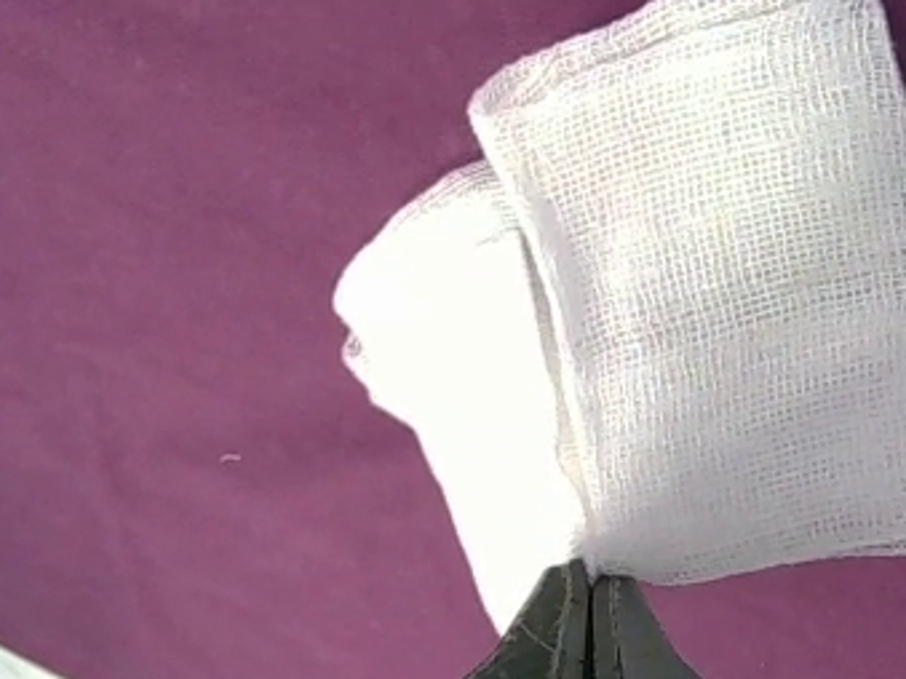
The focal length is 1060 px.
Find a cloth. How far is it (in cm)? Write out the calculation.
Location: (714, 367)
Edges: (590, 32), (692, 582)
Apparent size = sqrt((692 - 590)**2 + (582 - 32)**2) = 559 px
Actual size ~ 7.1 cm
Distance = focal length * actual size / apparent size = 1060 * 7.1 / 559 = 13.5 cm
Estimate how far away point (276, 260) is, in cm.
18.1
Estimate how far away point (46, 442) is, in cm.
26.0
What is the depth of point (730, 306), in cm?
12.7
